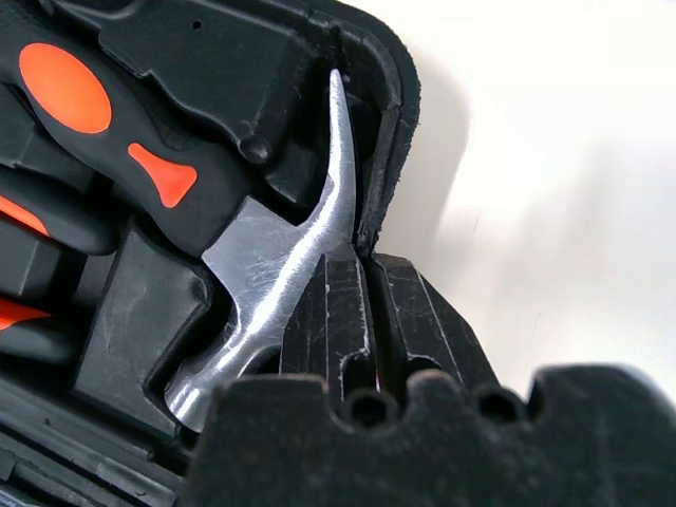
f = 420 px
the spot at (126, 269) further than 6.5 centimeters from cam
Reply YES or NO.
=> YES
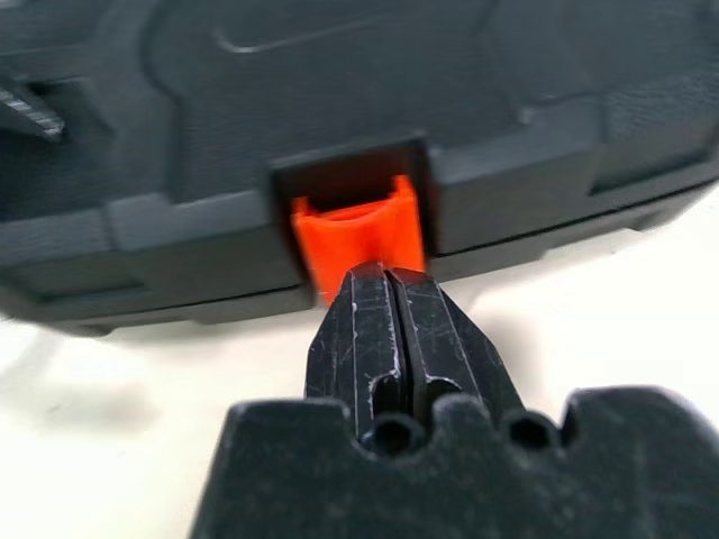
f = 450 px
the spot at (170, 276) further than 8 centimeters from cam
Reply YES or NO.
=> YES
